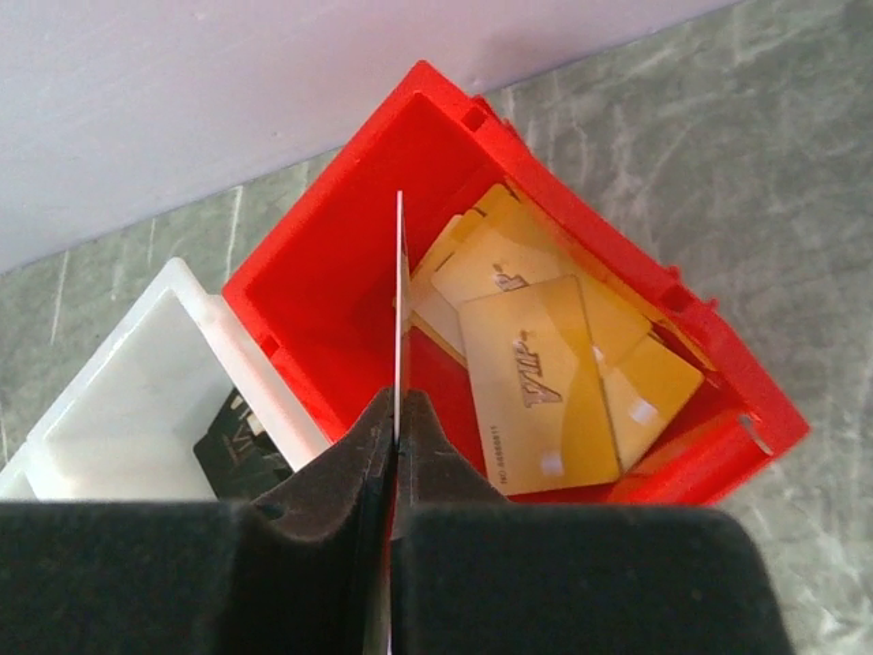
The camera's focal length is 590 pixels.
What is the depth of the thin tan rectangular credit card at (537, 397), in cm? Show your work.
Physical size ≈ 8.5 cm
Edges: (513, 291), (558, 488)
Size in the image = √((558 - 513)² + (488 - 291)²) = 202 px
Depth = focal length × physical size / size in the image = 590 × 8.5 / 202 = 24.8 cm
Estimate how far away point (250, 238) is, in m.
0.335
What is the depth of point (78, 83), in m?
0.242
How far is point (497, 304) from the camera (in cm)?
26.2
